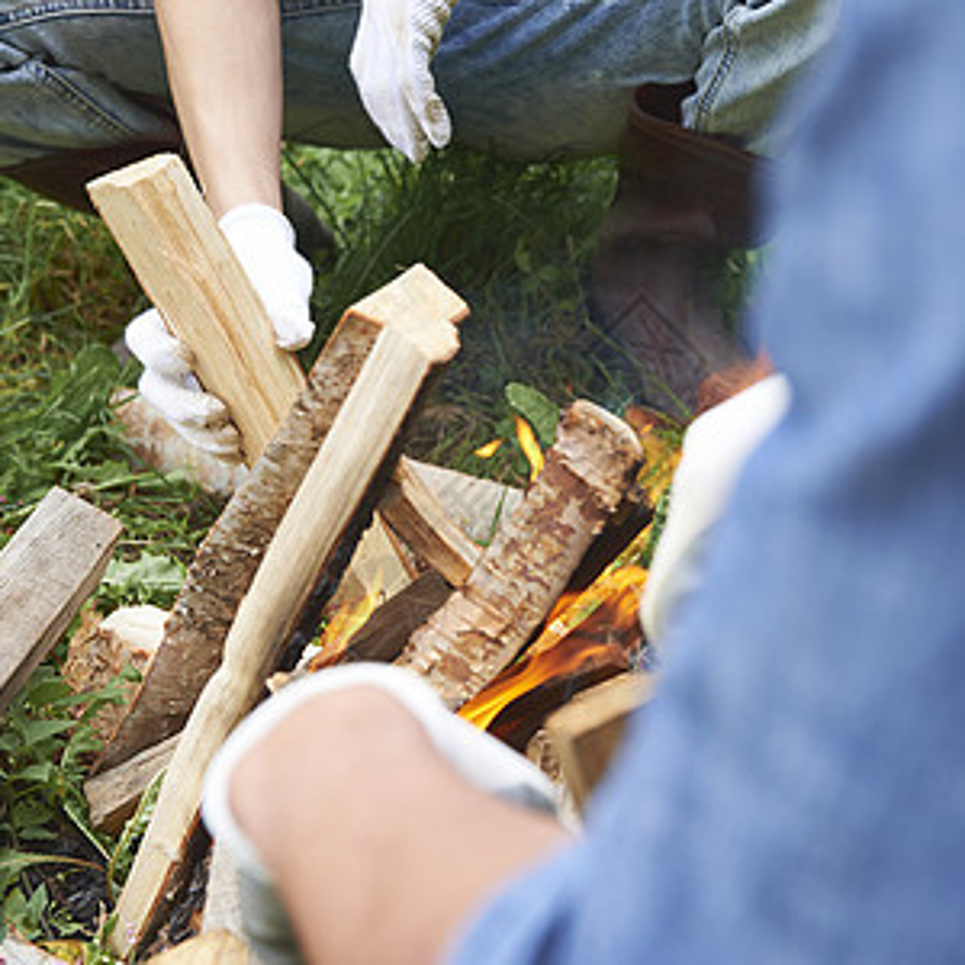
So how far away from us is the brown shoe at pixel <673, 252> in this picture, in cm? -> The camera is 175.7 cm from the brown shoe at pixel <673, 252>.
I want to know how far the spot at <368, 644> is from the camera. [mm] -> Around 1286 mm.
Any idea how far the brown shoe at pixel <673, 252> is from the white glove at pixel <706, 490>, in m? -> It's about 0.802 m.
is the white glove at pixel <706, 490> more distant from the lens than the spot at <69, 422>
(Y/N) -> N
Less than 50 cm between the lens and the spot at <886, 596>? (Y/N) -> N
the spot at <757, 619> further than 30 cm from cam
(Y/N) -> Y
